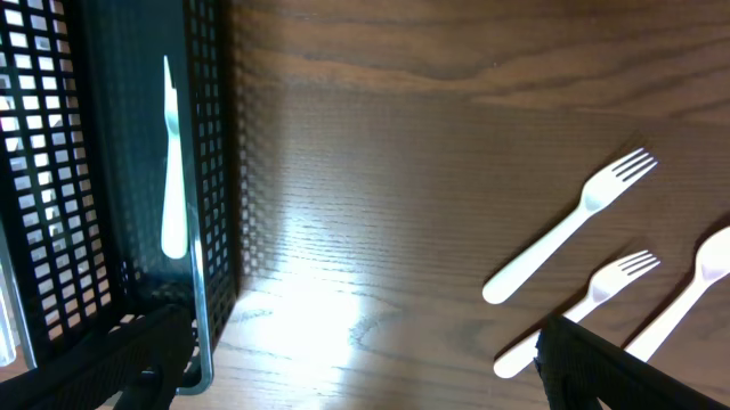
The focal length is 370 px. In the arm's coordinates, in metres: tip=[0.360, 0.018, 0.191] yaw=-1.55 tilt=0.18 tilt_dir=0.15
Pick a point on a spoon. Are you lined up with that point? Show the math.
Spoon: pixel (713, 254)
Where the gripper would land: (368, 184)
Gap right in the image ≈ 0.271 m
Gap up in the image ≈ -0.050 m
Image right, in the arm's axes = (cos(yaw), sin(yaw)) = (cos(-1.55), sin(-1.55)) = (0.021, -1.000)
Image up, in the arm's axes = (-sin(yaw), cos(yaw)) = (1.000, 0.021)
Move = gap right × image right + gap up × image up = 0.271 × (0.021, -1.000) + (-0.050) × (1.000, 0.021) = (-0.044, -0.272) m
Goal = tip + move = (0.360, 0.018) + (-0.044, -0.272) = (0.316, -0.254) m
Length of the move = √((-0.044)² + (-0.272)²) = 0.276 m
Lined up (within 0.02 m)? 0.276 ≥ 0.02, so no
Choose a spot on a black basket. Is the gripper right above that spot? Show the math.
Black basket: pixel (92, 273)
Where the gripper would land: (368, 184)
Gap right in the image ≈ -0.218 m
Gap up in the image ≈ -0.070 m
Image right, in the arm's axes = (cos(yaw), sin(yaw)) = (cos(-1.55), sin(-1.55)) = (0.021, -1.000)
Image up, in the arm's axes = (-sin(yaw), cos(yaw)) = (1.000, 0.021)
Move = gap right × image right + gap up × image up = -0.218 × (0.021, -1.000) + (-0.070) × (1.000, 0.021) = (-0.075, 0.217) m
Goal = tip + move = (0.360, 0.018) + (-0.075, 0.217) = (0.285, 0.235) m
Length of the move = √((-0.075)² + 0.217²) = 0.230 m
Lined up (within 0.02 m)? 0.230 ≥ 0.02, so no
